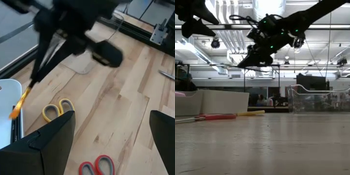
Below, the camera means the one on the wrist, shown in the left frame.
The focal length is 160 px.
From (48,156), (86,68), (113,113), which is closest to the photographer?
(48,156)

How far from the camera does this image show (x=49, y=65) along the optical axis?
21.8 centimetres

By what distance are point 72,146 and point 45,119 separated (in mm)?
87

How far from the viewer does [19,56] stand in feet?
1.537

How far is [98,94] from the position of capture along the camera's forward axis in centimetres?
44.4

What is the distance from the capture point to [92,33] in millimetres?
634

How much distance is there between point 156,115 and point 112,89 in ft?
1.217

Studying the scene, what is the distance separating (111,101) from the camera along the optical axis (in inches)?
17.09

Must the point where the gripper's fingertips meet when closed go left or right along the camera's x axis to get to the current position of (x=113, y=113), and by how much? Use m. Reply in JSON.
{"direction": "right", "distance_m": 0.052}

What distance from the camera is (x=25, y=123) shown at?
0.359m

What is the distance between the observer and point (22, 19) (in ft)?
7.037

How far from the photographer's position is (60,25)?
20.6cm

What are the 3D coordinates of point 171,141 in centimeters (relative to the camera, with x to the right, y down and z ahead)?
(4.3, 2.8, 7.7)

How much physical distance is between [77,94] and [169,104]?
281 millimetres

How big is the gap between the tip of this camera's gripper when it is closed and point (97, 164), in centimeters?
25.1

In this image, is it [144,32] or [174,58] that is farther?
[144,32]

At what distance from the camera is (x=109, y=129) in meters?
0.381

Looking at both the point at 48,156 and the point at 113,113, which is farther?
the point at 113,113

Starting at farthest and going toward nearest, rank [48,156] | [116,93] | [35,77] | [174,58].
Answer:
[174,58] > [116,93] > [35,77] > [48,156]

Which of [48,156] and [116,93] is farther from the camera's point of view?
[116,93]

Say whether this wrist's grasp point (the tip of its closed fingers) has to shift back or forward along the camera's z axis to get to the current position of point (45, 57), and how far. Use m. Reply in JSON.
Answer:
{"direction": "forward", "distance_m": 0.113}

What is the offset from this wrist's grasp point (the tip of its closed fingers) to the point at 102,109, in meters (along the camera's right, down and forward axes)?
(0.021, 0.038, 0.305)

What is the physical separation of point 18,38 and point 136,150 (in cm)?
192.3

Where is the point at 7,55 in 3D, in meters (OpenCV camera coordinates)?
(-0.829, -0.329, 1.691)

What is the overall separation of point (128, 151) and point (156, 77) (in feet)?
0.965

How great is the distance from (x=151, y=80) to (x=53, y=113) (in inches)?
13.36

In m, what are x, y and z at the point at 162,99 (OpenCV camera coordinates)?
(0.230, 0.038, 0.467)
